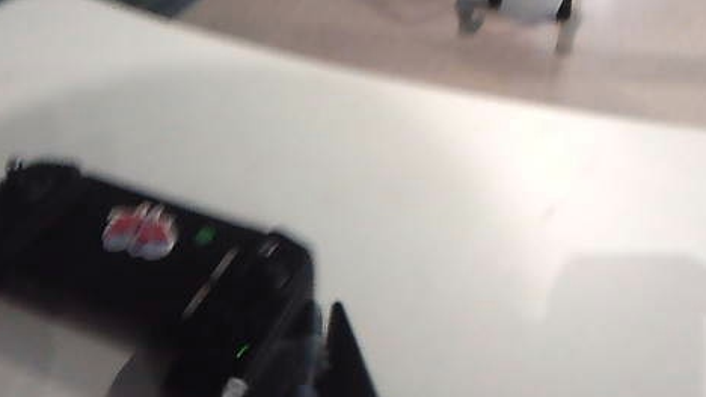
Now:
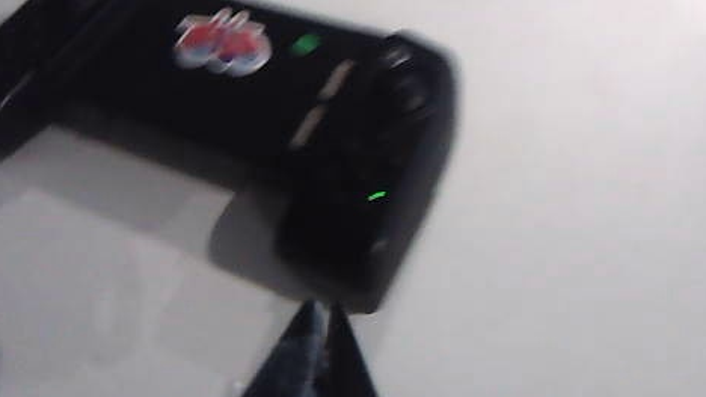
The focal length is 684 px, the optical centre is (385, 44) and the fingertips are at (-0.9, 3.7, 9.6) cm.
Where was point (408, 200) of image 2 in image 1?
[266, 354]
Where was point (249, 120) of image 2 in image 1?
[154, 292]
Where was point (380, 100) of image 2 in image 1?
[254, 280]
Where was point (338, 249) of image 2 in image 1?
[207, 393]
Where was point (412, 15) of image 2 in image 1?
[290, 216]
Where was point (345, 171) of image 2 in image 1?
[220, 333]
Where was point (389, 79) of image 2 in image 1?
[263, 264]
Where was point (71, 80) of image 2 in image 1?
[19, 255]
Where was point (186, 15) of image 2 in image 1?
[114, 207]
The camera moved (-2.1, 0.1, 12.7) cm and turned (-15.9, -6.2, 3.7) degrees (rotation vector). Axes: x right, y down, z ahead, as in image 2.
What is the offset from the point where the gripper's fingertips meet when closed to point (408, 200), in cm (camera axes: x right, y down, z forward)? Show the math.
Match in image 1: (266, 354)
Lens distortion: small
Corrected for the turn = (266, 354) rotated by (15.9, 6.2, -3.7) degrees = (360, 148)
Shift in y = 148 − 200 = -52 px
Pixels from centre = 148 − 44 = 104 px
Depth = (focal length × move down − pixels from centre × move ahead) ÷ shift = (684 × 0.1 − 104 × 12.7) ÷ (-52) = (68.4 − 1320.8) ÷ (-52) = -1252.4 ÷ (-52) = 24.1 cm
Right of the camera = (x − centre x) × depth ÷ focal length = (408 − 385) × 24.1 ÷ 684 = 0.8 cm
Down from the camera = (y − centre y) × depth ÷ focal length = (200 − 44) × 24.1 ÷ 684 = 5.5 cm
Offset = (right, down, depth) − fingertips = (0.8, 5.5, 24.1) − (-0.9, 3.7, 9.6) = (1.7, 1.8, 14.5) cm
Is that point where the fingertips would close? no
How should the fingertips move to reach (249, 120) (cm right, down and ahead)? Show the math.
Match in image 1: (154, 292)
Lens distortion: small, but the shift is too small to rely on once the turn is undone
Estimated depth ≈ 27.6 cm
Right of the camera = (x − centre x) × depth ÷ focal length = (249 − 385) × 27.6 ÷ 684 = -5.5 cm
Down from the camera = (y − centre y) × depth ÷ focal length = (120 − 44) × 27.6 ÷ 684 = 3.1 cm
Offset = (right, down, depth) − fingertips = (-5.5, 3.1, 27.6) − (-0.9, 3.7, 9.6) = (-4.6, -0.6, 18.0) cm
Is that point where the fingertips would close? no
